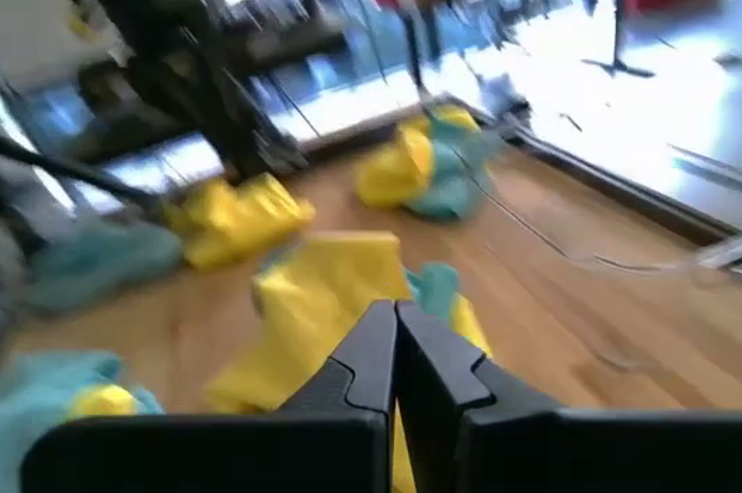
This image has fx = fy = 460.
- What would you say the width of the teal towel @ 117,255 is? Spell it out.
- Ninety millimetres
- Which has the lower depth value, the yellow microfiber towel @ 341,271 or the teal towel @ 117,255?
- The yellow microfiber towel
